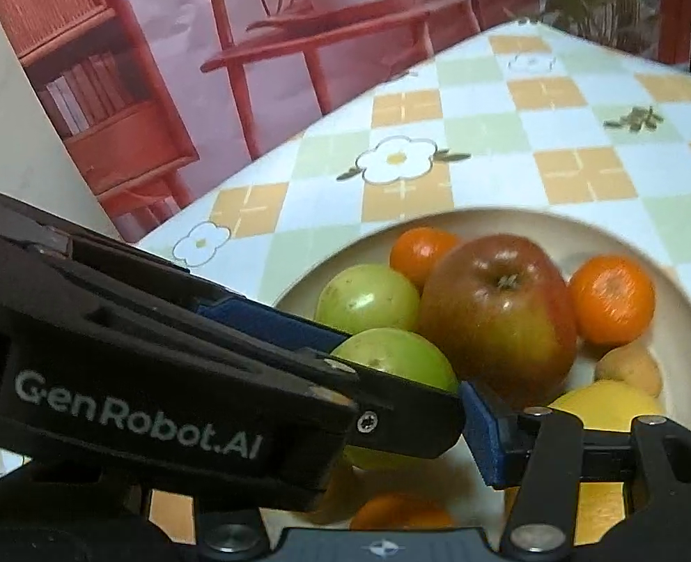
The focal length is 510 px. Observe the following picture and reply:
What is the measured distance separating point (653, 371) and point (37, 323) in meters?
0.18

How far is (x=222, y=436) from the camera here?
0.07 meters

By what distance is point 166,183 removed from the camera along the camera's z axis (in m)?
0.83

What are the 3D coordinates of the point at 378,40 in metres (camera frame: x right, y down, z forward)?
(0.048, -0.374, 0.753)

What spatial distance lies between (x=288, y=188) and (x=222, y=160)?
1.755ft

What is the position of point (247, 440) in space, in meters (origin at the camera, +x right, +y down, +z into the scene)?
(-0.014, 0.022, 0.069)

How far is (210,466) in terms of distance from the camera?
0.07 metres

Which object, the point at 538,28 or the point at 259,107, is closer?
the point at 538,28

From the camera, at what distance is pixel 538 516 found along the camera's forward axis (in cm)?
6.0

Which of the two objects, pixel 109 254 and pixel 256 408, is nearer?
pixel 256 408

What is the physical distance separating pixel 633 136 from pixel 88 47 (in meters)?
0.72

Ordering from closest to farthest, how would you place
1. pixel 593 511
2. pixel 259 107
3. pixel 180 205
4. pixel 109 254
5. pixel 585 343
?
pixel 593 511 < pixel 109 254 < pixel 585 343 < pixel 259 107 < pixel 180 205

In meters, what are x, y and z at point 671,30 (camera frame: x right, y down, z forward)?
(0.643, -0.497, 0.800)

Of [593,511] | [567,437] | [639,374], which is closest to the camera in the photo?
[567,437]

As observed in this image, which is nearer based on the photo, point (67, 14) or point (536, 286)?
point (536, 286)

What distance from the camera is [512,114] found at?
0.34m

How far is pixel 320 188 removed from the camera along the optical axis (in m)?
0.33

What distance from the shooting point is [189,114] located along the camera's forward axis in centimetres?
76.7

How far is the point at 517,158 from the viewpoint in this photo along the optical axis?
30.4 cm

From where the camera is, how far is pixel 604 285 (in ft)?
0.60

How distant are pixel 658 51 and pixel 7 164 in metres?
1.30

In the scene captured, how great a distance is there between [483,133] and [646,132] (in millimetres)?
114

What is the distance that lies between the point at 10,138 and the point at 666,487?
3.404 ft
